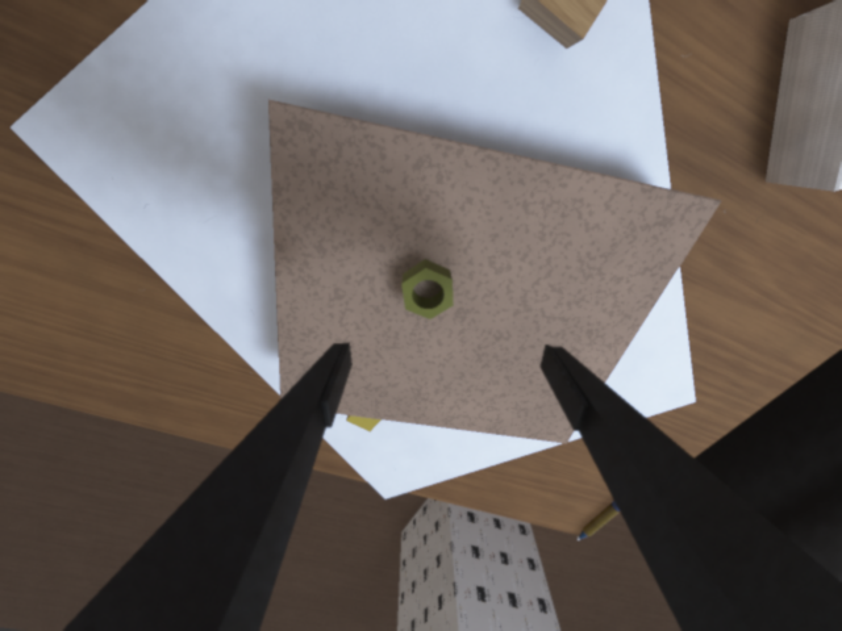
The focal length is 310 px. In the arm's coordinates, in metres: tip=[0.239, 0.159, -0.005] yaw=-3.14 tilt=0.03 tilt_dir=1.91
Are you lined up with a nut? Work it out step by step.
Nut: pixel (428, 303)
Where the gripper would land: (438, 286)
Error right in the image ≈ -0.005 m
Error up in the image ≈ -0.008 m
Image right, in the arm's axes = (cos(yaw), sin(yaw)) = (cos(-3.14), sin(-3.14)) = (-1.000, -0.002)
Image up, in the arm's axes = (-sin(yaw), cos(yaw)) = (0.002, -1.000)
Move = error right · image right + error up · image up = -0.005 · (-1.000, -0.002) + (-0.008) · (0.002, -1.000) = (0.005, 0.008) m
New position = tip + move = (0.239, 0.159) + (0.005, 0.008) = (0.244, 0.167) m
Length of the move = √(0.005² + 0.008²) = 0.009 m
Lined up (within 0.02 m)? 0.009 < 0.02, so yes
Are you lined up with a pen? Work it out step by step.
Pen: pixel (599, 521)
Where the gripper would land: (438, 286)
Error right in the image ≈ 0.209 m
Error up in the image ≈ -0.328 m
Image right, in the arm's axes = (cos(yaw), sin(yaw)) = (cos(-3.14), sin(-3.14)) = (-1.000, -0.002)
Image up, in the arm's axes = (-sin(yaw), cos(yaw)) = (0.002, -1.000)
Move = error right · image right + error up · image up = 0.209 · (-1.000, -0.002) + (-0.328) · (0.002, -1.000) = (-0.210, 0.328) m
New position = tip + move = (0.239, 0.159) + (-0.210, 0.328) = (0.029, 0.487) m
Length of the move = √((-0.210)² + 0.328²) = 0.389 m
Lined up (within 0.02 m)? 0.389 ≥ 0.02, so no
